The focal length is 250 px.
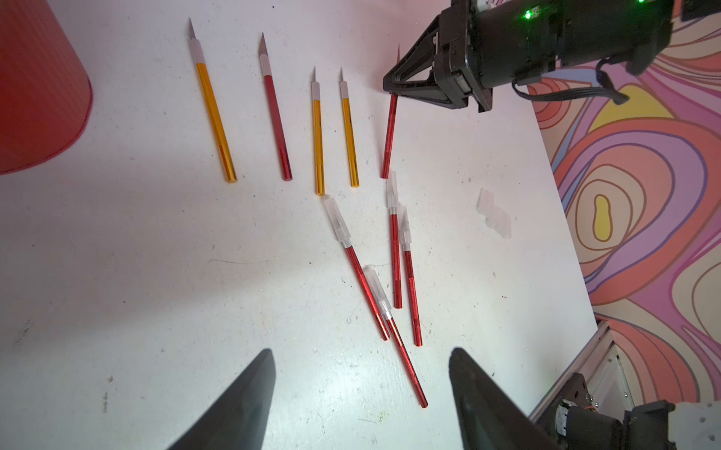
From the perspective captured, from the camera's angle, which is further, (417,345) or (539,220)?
(539,220)

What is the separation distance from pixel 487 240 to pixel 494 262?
32 millimetres

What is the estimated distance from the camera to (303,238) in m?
0.225

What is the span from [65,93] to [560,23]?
1.051ft

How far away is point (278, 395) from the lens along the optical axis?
18.9cm

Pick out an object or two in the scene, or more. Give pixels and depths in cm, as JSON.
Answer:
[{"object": "bare red knife", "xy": [389, 135], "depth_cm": 30.0}]

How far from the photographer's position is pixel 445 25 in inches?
8.63

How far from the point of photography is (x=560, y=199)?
0.544m

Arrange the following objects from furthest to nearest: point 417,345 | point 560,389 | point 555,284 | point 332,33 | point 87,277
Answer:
point 555,284
point 560,389
point 332,33
point 417,345
point 87,277

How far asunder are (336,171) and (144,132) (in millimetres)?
151

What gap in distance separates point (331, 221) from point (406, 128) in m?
0.167

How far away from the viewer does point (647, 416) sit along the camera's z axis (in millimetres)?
296

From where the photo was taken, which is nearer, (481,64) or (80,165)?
(80,165)

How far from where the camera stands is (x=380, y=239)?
27.1 cm

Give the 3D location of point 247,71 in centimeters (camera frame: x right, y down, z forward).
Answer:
(-10.4, -12.8, 22.8)

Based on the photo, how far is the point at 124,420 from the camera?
146 millimetres

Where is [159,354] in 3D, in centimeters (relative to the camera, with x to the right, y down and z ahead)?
(-12.8, 7.9, 15.9)

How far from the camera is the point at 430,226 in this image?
31.4 cm
